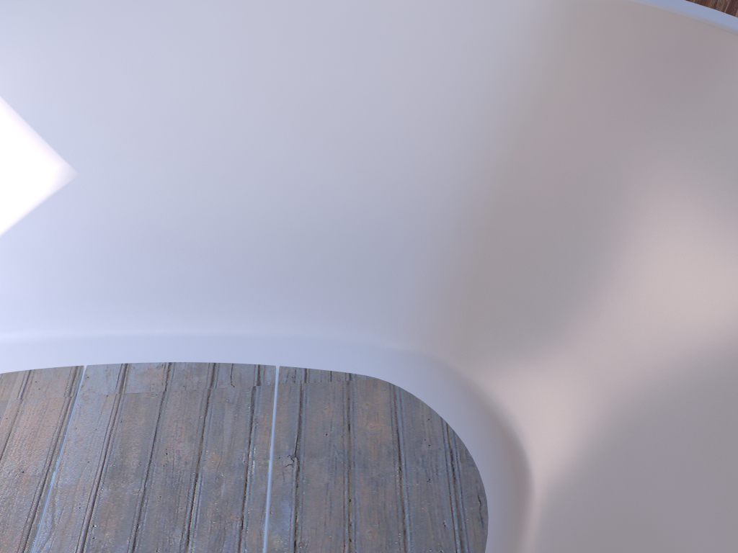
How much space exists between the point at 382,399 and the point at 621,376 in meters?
0.44

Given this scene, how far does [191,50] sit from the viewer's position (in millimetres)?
956

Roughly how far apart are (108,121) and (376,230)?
0.48 meters

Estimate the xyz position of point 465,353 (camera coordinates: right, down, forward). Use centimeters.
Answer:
(18, 14, 116)

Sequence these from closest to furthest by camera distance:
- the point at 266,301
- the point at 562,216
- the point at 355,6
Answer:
the point at 355,6
the point at 562,216
the point at 266,301

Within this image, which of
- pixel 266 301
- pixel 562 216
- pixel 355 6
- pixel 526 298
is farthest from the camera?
pixel 266 301

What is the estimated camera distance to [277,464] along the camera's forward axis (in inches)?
44.4

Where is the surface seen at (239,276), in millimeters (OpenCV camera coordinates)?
(-246, -1, 1216)

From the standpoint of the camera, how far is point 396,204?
1078 millimetres

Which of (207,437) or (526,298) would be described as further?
(207,437)

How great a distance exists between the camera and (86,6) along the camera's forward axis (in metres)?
0.92

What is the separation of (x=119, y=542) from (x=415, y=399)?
1.83ft

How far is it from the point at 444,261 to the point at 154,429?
62 centimetres

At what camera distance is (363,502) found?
1.08 meters

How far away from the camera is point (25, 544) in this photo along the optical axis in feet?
3.51

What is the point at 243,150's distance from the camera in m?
1.06

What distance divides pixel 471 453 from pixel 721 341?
0.47m

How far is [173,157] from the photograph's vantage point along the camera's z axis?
1.08 meters

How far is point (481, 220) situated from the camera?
1048 mm

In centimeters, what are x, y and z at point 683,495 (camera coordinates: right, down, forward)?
(39, 27, 79)

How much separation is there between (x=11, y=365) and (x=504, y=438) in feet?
3.21

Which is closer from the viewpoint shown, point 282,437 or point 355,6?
point 355,6
